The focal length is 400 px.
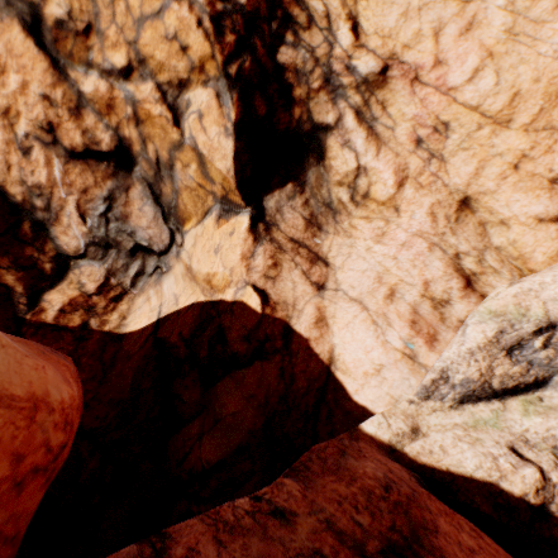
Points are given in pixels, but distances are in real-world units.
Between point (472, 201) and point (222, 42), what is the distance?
7.74 metres

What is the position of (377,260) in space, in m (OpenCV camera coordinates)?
(2.50, -0.45, 11.06)

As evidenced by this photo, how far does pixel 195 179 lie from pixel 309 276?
4649mm

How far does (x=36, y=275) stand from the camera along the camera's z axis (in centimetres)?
1326

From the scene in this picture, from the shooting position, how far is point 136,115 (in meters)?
12.2

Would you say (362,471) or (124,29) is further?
(124,29)

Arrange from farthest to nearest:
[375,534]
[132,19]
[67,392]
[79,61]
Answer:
[79,61] → [132,19] → [67,392] → [375,534]

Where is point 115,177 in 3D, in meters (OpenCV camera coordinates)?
(-5.60, -3.41, 13.45)

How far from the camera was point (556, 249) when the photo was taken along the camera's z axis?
10.7m

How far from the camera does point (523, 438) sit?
24.1ft

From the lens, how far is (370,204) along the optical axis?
12292 mm

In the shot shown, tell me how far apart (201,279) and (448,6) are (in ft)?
33.6

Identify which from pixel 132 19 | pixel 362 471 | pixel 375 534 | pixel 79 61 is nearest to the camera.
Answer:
pixel 375 534

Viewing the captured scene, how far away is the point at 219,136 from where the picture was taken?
1167cm

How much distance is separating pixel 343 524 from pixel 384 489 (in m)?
0.82

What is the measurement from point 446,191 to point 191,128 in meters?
7.20

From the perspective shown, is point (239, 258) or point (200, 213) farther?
point (200, 213)

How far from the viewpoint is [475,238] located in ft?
36.6

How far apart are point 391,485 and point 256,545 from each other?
6.61 feet

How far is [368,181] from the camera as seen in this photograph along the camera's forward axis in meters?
12.3

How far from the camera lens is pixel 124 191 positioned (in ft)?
44.7

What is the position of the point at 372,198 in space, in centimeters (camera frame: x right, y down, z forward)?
(260, -227, 1226)
